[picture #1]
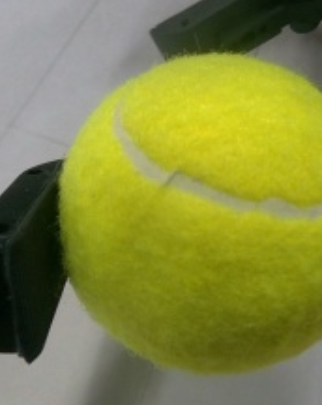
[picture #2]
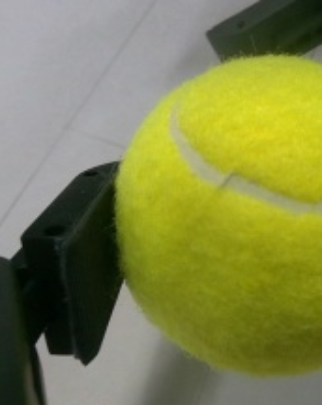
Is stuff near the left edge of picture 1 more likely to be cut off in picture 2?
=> no
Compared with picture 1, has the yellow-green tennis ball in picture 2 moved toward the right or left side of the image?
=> right
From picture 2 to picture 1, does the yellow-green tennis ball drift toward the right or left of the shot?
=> left
